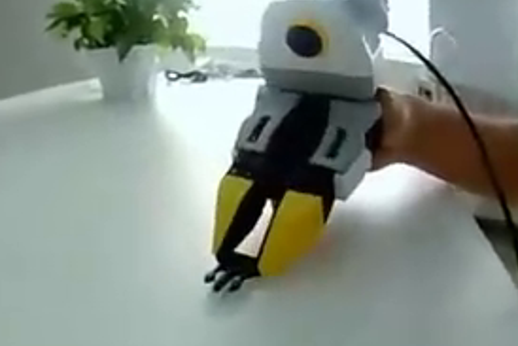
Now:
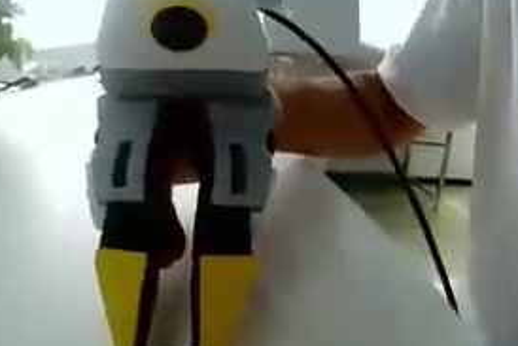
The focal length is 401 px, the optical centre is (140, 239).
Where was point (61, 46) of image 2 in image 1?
[232, 46]
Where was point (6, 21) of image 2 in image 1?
[182, 15]
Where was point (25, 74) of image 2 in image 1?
[197, 68]
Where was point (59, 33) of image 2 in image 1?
[231, 33]
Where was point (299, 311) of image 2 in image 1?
[404, 307]
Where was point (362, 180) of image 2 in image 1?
[506, 231]
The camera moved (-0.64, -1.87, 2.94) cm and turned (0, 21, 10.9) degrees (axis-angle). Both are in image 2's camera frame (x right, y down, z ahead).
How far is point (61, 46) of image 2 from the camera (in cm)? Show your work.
In image 1: (232, 46)
Lens distortion: too large to triangulate
Depth ~ 200.3 cm
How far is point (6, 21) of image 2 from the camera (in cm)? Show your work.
In image 1: (182, 15)
Lens distortion: too large to triangulate
Depth ~ 74.2 cm
